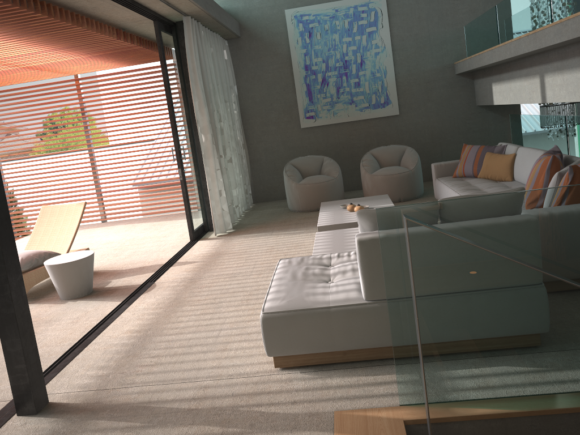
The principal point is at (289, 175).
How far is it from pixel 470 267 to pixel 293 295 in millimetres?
1121

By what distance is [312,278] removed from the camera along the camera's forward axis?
326 centimetres

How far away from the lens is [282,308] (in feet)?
9.44

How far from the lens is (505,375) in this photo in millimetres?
2357

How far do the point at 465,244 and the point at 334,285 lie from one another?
1.02m

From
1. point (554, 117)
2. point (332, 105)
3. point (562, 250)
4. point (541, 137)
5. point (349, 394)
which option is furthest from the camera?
point (332, 105)

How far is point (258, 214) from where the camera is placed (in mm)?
7921

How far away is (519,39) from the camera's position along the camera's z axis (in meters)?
5.49

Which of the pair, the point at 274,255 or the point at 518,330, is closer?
the point at 518,330

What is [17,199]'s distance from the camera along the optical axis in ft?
31.5

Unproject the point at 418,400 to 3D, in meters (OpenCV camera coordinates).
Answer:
(0.62, 1.08, 2.41)

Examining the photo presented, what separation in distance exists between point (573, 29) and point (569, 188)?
2.68 meters

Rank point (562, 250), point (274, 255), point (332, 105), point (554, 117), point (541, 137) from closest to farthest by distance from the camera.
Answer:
1. point (562, 250)
2. point (274, 255)
3. point (554, 117)
4. point (541, 137)
5. point (332, 105)

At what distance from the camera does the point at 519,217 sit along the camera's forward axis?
2.26m

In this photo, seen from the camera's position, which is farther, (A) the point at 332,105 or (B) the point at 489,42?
(A) the point at 332,105

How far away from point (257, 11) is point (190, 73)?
2.72 meters

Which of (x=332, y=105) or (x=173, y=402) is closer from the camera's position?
(x=173, y=402)

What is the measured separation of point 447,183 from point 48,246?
15.6 feet

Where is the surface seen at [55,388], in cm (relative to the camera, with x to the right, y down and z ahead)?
(-145, 132, 310)

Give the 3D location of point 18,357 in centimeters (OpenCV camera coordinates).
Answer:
(-151, 101, 279)

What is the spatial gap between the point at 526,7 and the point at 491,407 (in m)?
4.84

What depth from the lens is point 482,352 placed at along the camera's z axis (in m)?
2.35

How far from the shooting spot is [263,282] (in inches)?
180
